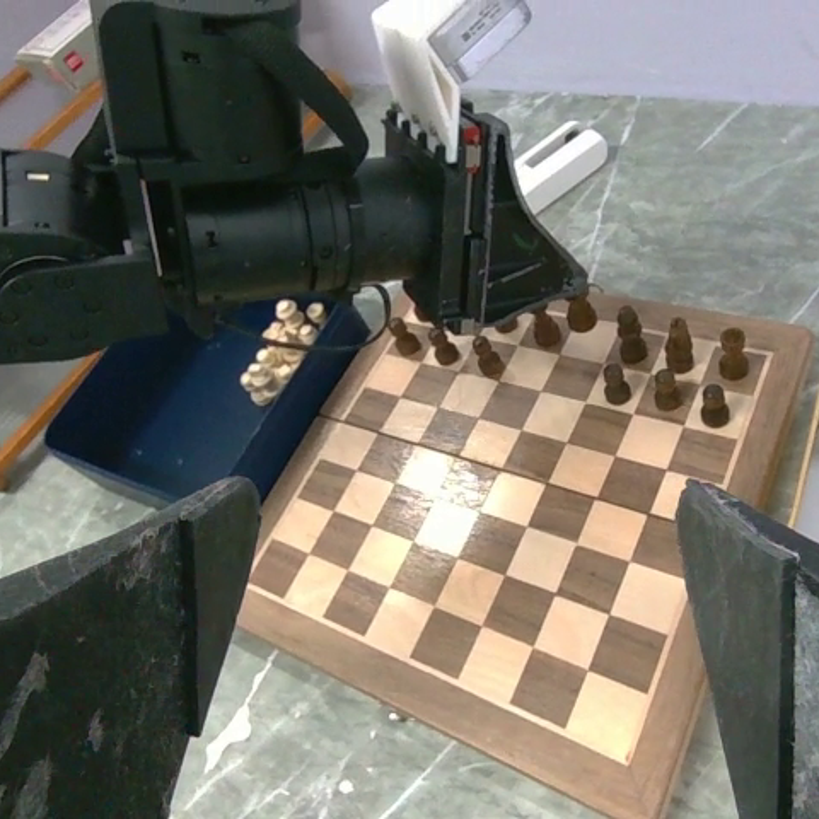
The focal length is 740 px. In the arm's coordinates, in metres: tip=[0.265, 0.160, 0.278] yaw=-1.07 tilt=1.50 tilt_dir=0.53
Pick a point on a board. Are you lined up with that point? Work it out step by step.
Board: pixel (468, 572)
Going straight down, the gripper lands at: (626, 745)
Gap right in the image ~ -0.079 m
Gap up in the image ~ 0.092 m
Image right, in the arm's axes = (cos(yaw), sin(yaw)) = (cos(-1.07), sin(-1.07)) = (0.480, -0.877)
Image up, in the arm's axes = (-sin(yaw), cos(yaw)) = (0.877, 0.480)
Move = gap right * image right + gap up * image up = -0.079 * (0.480, -0.877) + 0.092 * (0.877, 0.480) = (0.043, 0.113) m
Target = tip + move = (0.265, 0.160) + (0.043, 0.113) = (0.308, 0.273) m
Distance to move = sqrt(0.043**2 + 0.113**2) = 0.121 m
Lined up (within 0.02 m)? 0.121 >= 0.02, so no
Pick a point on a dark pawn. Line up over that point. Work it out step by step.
Dark pawn: pixel (618, 391)
Going straight down, the gripper lands at: (626, 745)
Gap right in the image ~ 0.015 m
Gap up in the image ~ 0.191 m
Image right, in the arm's axes = (cos(yaw), sin(yaw)) = (cos(-1.07), sin(-1.07)) = (0.480, -0.877)
Image up, in the arm's axes = (-sin(yaw), cos(yaw)) = (0.877, 0.480)
Move = gap right * image right + gap up * image up = 0.015 * (0.480, -0.877) + 0.191 * (0.877, 0.480) = (0.175, 0.079) m
Target = tip + move = (0.265, 0.160) + (0.175, 0.079) = (0.440, 0.239) m
Distance to move = sqrt(0.175**2 + 0.079**2) = 0.192 m
Lined up before moving (within 0.02 m)? 0.192 >= 0.02, so no
